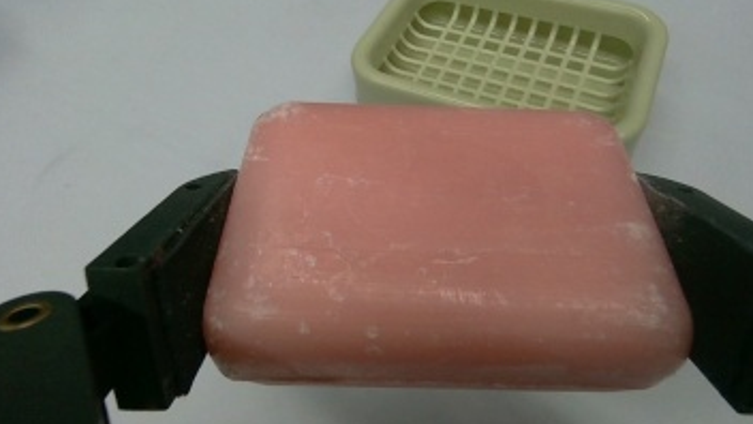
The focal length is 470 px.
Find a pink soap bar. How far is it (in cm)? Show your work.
Position in the image: (441, 258)
Edge pixels: (222, 241), (663, 252)
Apparent size = sqrt((663 - 222)^2 + (252 - 241)^2) = 441 px
True size: about 7.2 cm
Distance from the camera = focal length * true size / apparent size = 470 * 7.2 / 441 = 7.7 cm
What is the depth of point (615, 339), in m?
0.07
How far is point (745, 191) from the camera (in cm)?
18.3
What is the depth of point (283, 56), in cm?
25.7
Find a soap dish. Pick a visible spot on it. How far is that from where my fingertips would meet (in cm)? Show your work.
Where the fingertips would meet: pixel (429, 206), depth: about 11.2 cm
Soap dish: pixel (478, 41), depth: about 22.8 cm
Ahead = object depth - fingertip depth = 22.8 - 11.2 = 11.6 cm
Right of the fingertips: about 3.3 cm
Down from the fingertips: about -7.4 cm
Total distance = sqrt(ahead^2 + right^2 + down^2) = sqrt(11.6^2 + 3.3^2 + (-7.4)^2) = 14.1 cm
